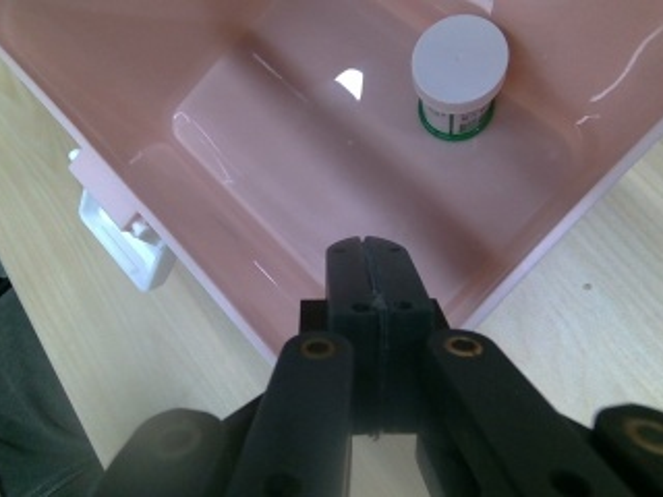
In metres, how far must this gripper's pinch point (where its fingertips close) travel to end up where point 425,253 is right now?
0.134

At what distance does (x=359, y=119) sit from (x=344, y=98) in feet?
0.051

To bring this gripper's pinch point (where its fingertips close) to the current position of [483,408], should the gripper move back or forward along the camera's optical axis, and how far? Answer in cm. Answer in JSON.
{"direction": "back", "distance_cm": 5.3}

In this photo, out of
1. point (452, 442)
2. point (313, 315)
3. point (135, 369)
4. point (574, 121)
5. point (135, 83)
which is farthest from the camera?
point (135, 369)

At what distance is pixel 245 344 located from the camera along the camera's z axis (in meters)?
0.258

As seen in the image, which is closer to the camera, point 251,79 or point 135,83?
point 135,83

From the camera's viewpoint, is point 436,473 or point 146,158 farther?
point 146,158

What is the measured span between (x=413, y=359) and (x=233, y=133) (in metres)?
0.222

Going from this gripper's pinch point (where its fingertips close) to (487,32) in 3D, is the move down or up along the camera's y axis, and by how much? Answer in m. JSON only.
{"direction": "up", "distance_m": 0.098}

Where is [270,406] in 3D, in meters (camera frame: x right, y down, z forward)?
(-0.008, 0.021, 0.061)

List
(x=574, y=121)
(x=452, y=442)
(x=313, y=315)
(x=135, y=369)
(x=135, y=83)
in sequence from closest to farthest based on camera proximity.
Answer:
(x=452, y=442) < (x=313, y=315) < (x=574, y=121) < (x=135, y=83) < (x=135, y=369)

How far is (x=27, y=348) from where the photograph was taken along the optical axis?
369mm

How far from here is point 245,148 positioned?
0.269m

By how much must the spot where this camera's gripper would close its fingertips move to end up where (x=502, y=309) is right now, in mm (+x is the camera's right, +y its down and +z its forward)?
(80, 25, 118)

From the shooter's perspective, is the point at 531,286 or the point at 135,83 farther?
the point at 135,83

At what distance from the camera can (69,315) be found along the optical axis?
28.9 cm

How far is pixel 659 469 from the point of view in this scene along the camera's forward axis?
0.052m

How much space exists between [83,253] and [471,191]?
0.245m

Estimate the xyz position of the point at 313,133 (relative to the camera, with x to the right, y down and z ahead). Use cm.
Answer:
(-1.0, -6.7, 26.1)

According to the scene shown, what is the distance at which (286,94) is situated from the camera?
26.8 cm

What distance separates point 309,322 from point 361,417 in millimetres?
21

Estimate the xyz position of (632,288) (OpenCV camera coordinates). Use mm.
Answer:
(145, 19, 218)

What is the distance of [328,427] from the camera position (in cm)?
5.7

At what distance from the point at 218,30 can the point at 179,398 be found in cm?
22.0

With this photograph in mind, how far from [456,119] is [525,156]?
47 mm

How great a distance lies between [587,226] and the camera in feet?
0.739

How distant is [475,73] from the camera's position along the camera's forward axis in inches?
7.46
